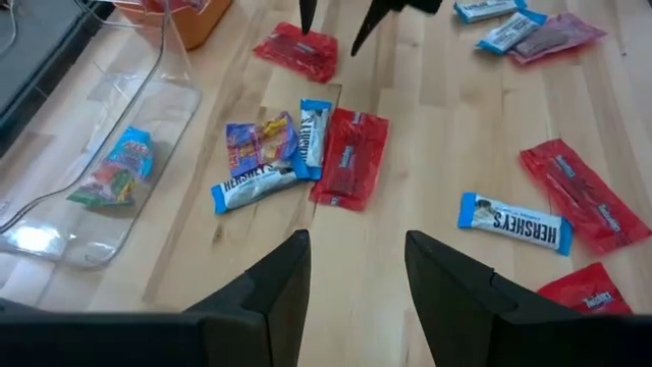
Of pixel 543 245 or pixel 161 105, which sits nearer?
pixel 543 245

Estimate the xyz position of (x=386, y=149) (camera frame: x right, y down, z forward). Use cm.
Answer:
(5.8, -3.8, 33.5)

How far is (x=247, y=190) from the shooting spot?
1.015ft

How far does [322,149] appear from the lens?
12.95 inches

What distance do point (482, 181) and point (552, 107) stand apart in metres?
0.127

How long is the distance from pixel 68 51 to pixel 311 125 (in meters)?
0.356

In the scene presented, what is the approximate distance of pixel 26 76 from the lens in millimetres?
400

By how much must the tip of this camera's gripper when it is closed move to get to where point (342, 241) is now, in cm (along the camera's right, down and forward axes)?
(0.2, 2.9, 18.4)

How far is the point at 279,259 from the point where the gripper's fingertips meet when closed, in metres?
0.036

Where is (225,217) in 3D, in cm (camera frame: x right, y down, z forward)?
(-9.7, 2.9, 31.1)

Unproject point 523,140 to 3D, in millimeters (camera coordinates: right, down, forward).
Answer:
(195, -47, 330)

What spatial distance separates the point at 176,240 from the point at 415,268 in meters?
0.268

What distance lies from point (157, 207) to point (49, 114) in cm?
20.9

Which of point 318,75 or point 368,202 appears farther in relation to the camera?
point 318,75

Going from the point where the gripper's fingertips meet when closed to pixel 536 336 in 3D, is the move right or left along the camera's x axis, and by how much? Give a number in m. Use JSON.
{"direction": "right", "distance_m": 0.021}

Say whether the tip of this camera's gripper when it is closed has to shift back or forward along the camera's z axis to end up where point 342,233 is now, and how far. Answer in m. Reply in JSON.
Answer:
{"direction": "forward", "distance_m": 0.187}

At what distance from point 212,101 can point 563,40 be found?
416mm

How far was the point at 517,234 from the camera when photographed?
0.277 metres

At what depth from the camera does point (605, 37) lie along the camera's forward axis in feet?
1.280

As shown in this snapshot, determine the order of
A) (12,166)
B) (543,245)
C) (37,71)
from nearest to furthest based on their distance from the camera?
(543,245) → (12,166) → (37,71)

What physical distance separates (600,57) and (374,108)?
0.271m

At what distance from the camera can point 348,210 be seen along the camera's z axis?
306 mm

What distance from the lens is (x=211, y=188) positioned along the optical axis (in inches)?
12.64

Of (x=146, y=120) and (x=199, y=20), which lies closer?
(x=146, y=120)

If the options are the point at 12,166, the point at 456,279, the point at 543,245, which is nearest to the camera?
the point at 456,279

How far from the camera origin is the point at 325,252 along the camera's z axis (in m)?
0.289

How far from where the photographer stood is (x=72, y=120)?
383 millimetres
